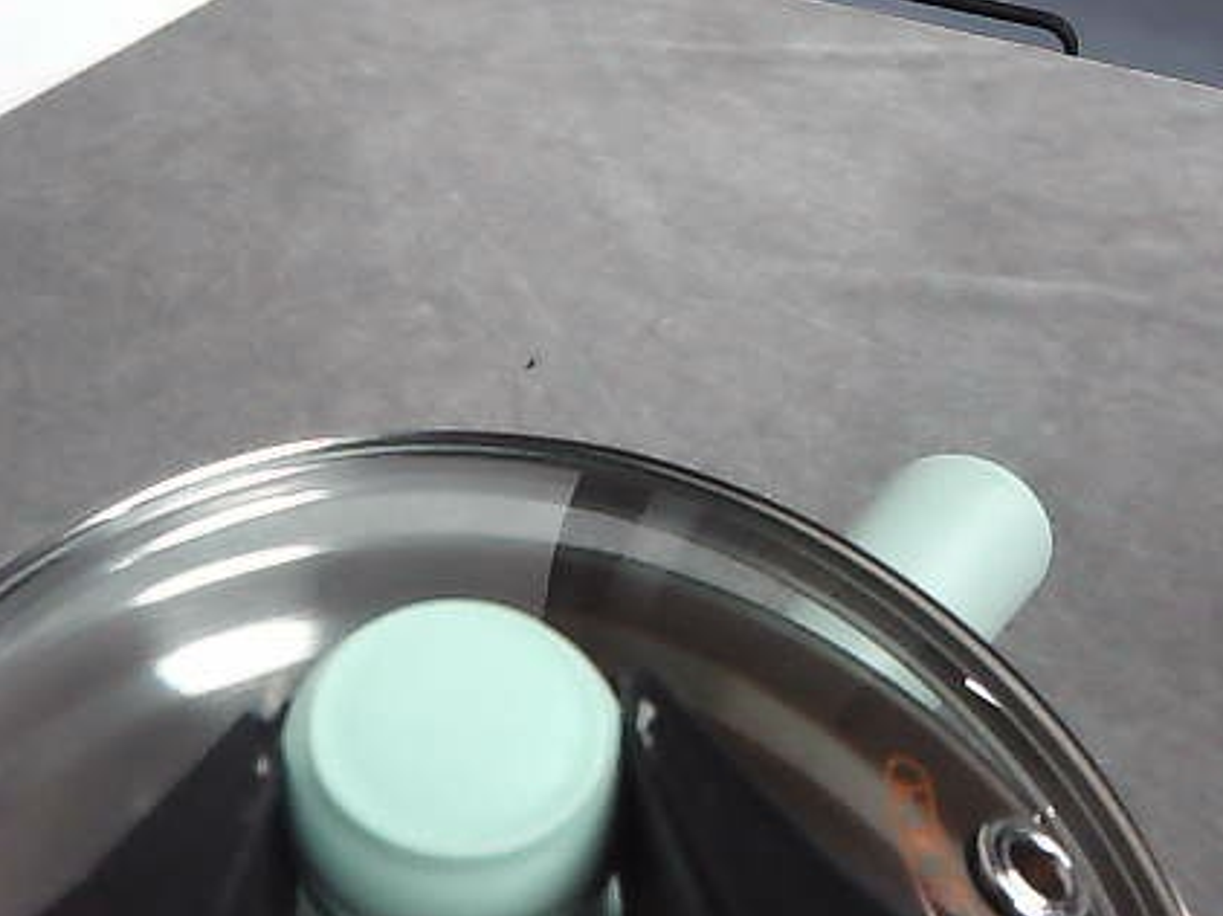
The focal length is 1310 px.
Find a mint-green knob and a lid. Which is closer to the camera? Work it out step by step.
Mint-green knob: at (450, 737), depth: about 10.9 cm
Lid: at (7, 746), depth: about 16.0 cm
Compare the depths: 10.9 < 16.0
Closer to the camera: mint-green knob
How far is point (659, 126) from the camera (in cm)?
60.7
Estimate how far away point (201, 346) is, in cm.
46.8
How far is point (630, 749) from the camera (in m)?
0.10
